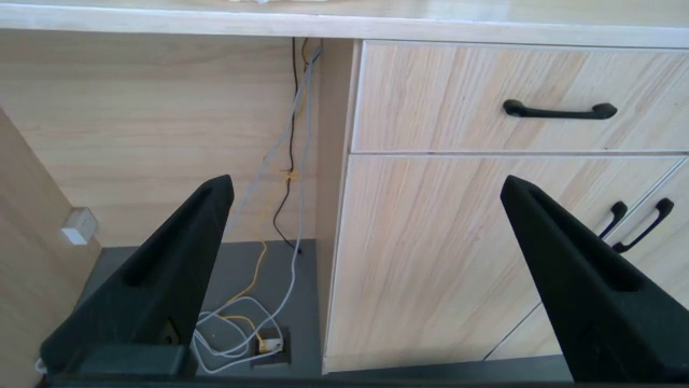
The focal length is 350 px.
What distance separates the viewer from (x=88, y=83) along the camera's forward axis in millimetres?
788

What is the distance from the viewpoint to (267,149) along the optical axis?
95.3 cm

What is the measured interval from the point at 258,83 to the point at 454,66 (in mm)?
575

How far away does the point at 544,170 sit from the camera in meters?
0.475

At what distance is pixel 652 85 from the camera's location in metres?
0.383

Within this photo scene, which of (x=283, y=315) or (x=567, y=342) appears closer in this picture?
(x=567, y=342)

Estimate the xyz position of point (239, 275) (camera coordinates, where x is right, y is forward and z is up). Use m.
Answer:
(-0.347, 1.163, -0.232)

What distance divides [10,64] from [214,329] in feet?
2.686

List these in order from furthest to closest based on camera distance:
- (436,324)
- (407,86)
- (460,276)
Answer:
(436,324)
(460,276)
(407,86)

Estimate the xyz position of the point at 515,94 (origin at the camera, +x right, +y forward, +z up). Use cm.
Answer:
(18.6, 37.9, 12.1)

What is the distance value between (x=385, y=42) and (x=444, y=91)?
86 millimetres

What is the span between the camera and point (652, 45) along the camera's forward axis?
1.137 ft

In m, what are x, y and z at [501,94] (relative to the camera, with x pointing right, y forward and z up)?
(0.170, 0.378, 0.121)

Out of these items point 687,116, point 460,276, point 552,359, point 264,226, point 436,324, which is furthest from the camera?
point 264,226

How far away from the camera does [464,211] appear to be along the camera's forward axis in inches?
21.11

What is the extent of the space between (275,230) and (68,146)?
0.625m

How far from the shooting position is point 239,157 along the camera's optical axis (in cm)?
97.1

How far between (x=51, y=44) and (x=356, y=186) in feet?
2.444

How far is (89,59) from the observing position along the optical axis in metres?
0.750

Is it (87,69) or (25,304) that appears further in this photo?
(25,304)

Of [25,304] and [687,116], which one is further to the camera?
[25,304]

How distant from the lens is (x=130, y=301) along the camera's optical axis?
0.076 meters

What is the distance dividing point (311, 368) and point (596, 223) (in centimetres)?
81.2
